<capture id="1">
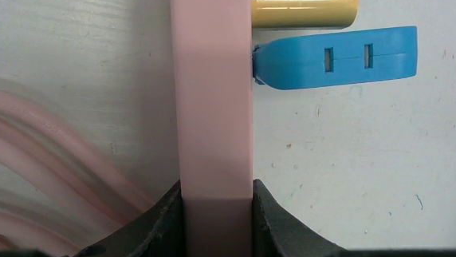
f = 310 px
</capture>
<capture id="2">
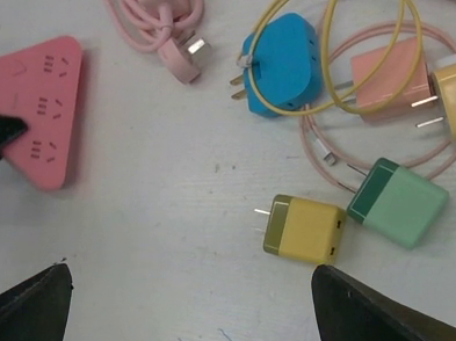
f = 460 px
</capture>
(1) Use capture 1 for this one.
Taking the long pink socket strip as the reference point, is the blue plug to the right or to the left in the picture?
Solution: Right
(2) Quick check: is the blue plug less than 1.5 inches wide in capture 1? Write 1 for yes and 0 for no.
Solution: 1
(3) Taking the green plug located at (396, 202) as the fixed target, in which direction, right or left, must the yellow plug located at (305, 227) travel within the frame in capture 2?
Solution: Right
